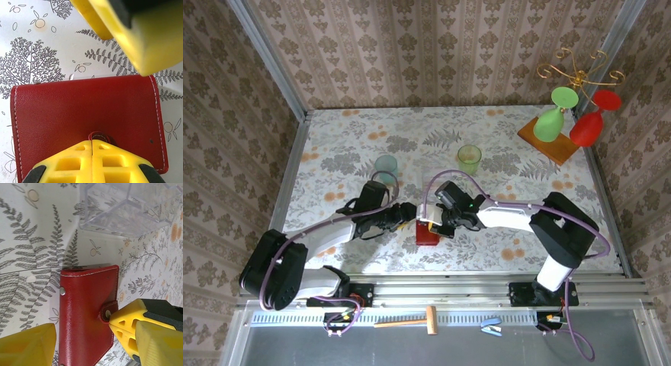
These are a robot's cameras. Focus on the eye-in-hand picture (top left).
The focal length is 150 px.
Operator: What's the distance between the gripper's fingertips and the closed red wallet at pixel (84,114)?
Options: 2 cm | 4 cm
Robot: 2 cm
